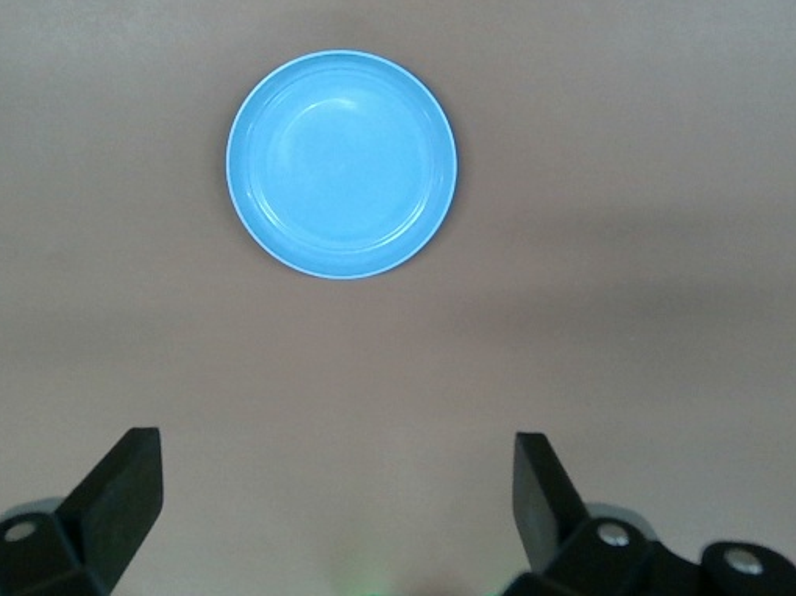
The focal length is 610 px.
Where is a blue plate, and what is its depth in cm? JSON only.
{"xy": [339, 147], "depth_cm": 53.5}
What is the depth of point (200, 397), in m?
0.584
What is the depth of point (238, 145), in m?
0.520
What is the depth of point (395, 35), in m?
0.519
